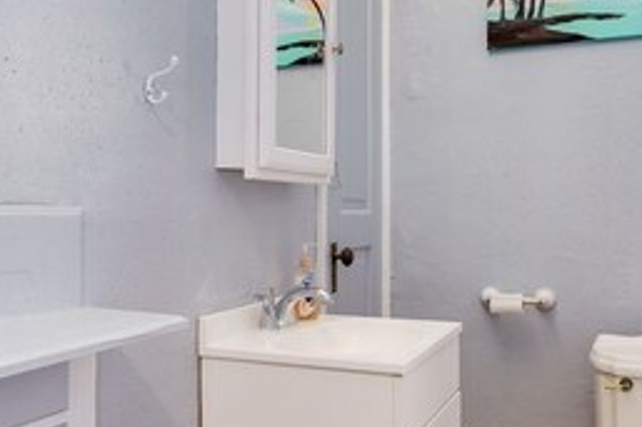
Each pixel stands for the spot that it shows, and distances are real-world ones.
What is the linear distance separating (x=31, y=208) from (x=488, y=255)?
158cm

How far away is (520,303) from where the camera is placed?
2157mm

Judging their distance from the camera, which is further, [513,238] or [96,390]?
[513,238]

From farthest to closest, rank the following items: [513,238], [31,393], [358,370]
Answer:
[513,238] > [358,370] > [31,393]

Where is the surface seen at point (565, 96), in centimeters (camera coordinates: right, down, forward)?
(73, -35, 217)

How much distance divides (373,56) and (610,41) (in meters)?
0.71

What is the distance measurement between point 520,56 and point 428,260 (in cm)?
70

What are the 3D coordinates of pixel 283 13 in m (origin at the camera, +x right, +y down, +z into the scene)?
(-0.08, -0.43, 1.53)

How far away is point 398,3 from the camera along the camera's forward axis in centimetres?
237

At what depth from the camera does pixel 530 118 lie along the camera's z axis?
221 centimetres

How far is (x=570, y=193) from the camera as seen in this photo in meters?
2.16

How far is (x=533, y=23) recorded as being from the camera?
218cm

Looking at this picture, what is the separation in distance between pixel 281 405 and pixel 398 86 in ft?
4.47

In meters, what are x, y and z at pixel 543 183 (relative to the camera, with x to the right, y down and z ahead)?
(0.67, -0.09, 2.19)

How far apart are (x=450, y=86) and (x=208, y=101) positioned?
1134mm

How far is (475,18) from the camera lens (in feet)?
7.45

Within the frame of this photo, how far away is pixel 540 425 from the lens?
2191 mm

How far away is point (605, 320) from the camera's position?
2112 mm

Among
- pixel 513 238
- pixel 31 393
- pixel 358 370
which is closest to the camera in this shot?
pixel 31 393

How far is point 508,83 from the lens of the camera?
223 centimetres

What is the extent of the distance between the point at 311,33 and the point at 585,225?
1.05 meters

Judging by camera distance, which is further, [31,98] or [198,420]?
[198,420]

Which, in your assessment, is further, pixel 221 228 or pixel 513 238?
pixel 513 238
